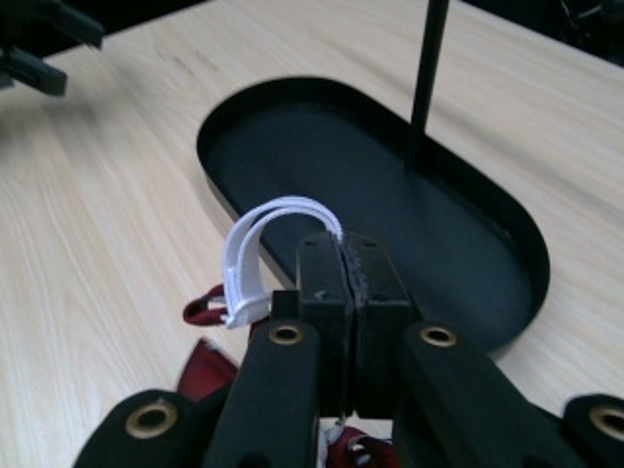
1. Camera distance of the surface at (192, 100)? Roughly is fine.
~43cm.
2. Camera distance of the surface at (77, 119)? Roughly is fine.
~42cm.
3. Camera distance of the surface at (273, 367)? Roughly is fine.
~6cm.
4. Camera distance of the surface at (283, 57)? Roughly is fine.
~47cm.
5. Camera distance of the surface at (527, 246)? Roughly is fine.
~28cm.
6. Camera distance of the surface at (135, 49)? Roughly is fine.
~50cm.
